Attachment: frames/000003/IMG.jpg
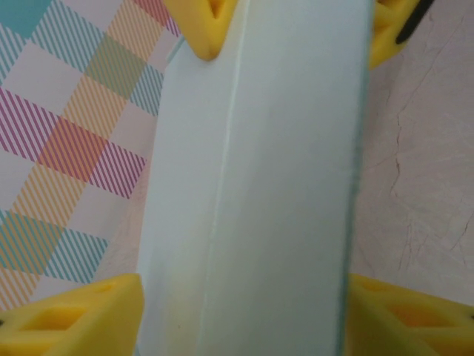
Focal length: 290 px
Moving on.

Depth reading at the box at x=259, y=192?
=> Approximately 0.067 m
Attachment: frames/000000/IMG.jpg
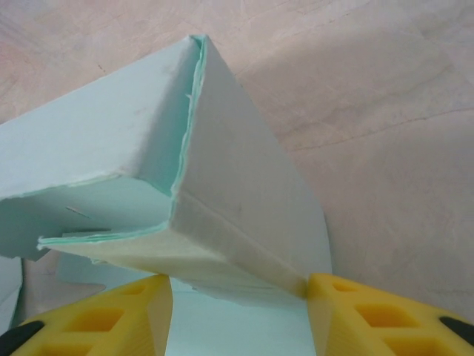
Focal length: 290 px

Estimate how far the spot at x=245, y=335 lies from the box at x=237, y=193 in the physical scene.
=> Approximately 0.102 m
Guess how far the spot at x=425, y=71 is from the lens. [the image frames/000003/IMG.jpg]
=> Approximately 0.230 m
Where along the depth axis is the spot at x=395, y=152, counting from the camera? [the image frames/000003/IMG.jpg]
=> Approximately 0.220 m
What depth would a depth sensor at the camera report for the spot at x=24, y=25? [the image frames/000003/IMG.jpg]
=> Approximately 0.460 m
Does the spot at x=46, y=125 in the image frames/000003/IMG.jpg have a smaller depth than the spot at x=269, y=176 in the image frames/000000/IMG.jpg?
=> No
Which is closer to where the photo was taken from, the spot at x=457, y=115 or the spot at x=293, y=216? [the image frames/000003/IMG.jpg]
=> The spot at x=293, y=216
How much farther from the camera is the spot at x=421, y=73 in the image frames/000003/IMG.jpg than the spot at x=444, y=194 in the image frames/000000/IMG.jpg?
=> 0.116 m
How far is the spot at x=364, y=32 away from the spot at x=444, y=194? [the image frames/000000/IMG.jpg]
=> Approximately 0.093 m
